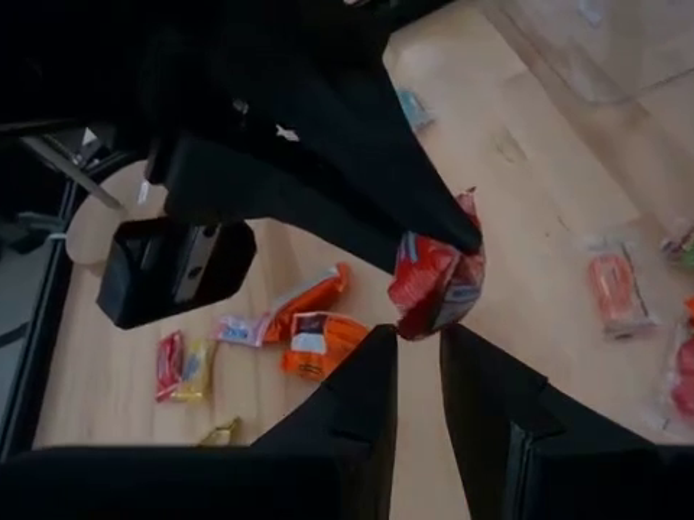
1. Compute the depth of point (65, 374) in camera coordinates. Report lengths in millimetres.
Maybe 449 mm.
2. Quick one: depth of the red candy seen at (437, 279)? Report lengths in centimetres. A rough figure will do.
It's about 10 cm away.
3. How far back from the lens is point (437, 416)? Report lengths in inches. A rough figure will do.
About 11 in from the camera.
